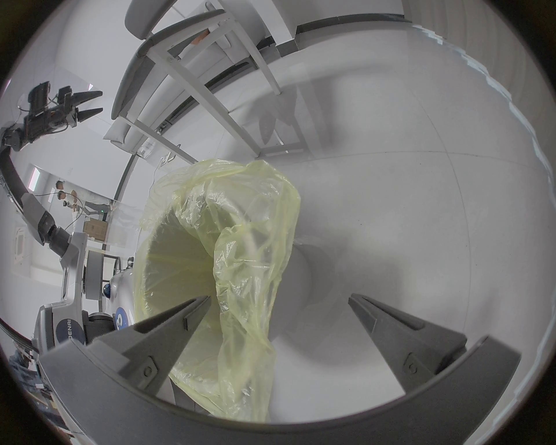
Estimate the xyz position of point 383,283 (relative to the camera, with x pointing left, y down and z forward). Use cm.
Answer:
(-20.4, 11.4, 23.8)

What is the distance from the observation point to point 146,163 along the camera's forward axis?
1.429 m

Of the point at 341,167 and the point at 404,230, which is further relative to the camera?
the point at 341,167

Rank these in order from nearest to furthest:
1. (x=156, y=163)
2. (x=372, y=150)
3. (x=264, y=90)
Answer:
(x=372, y=150) < (x=264, y=90) < (x=156, y=163)

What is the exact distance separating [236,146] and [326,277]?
1.858 feet

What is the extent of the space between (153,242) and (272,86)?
2.386 feet

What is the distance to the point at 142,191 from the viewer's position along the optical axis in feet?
3.683

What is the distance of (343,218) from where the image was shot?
0.307 metres

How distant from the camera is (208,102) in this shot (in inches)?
10.98

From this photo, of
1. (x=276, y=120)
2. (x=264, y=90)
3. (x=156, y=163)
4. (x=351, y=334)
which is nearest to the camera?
(x=351, y=334)

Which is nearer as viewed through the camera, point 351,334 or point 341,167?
point 351,334

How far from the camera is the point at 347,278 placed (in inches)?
10.73

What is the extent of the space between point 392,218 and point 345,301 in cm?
19.4

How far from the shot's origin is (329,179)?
345 mm

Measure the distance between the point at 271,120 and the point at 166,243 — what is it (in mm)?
554

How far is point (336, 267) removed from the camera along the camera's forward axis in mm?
288

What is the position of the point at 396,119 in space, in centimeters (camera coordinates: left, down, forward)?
(-33.0, -28.7, 29.5)

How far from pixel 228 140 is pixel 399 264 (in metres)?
0.734

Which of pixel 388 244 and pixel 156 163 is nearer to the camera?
pixel 388 244

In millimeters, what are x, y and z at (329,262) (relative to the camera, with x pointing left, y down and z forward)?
(-108, 82, 298)

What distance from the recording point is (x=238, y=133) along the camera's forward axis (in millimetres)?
381

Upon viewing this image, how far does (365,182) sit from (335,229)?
131 millimetres

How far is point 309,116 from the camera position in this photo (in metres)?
0.432
